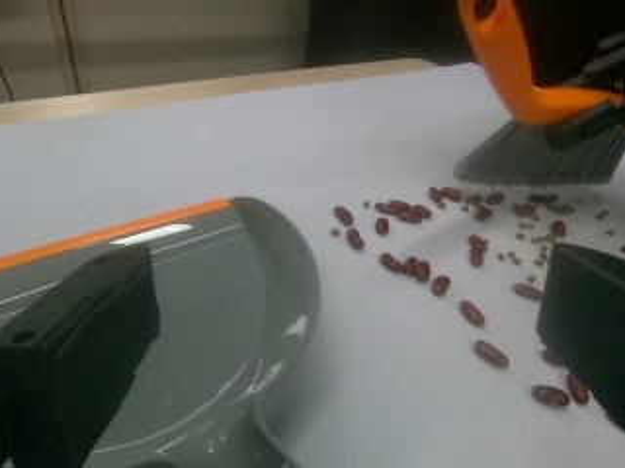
The z-distance from the camera to the dustpan seen at column 211, row 293 is 8.2 inches.
The distance of the dustpan seen at column 211, row 293 from the point at column 377, row 30 is about 54.9 inches.
The estimated depth of the point at column 124, row 209 from the camera is 10.0 inches.
The beans seen at column 422, row 272 lies at roughly 9.5 inches from the camera.
The distance from the camera to the point at column 583, row 324 is 3.1 inches.
In the depth comparison of the point at column 313, row 168 and the point at column 377, row 30, the closer one is the point at column 313, row 168.
Relative to the point at column 358, row 201, the point at column 334, row 38 is further back by 48.2 inches.
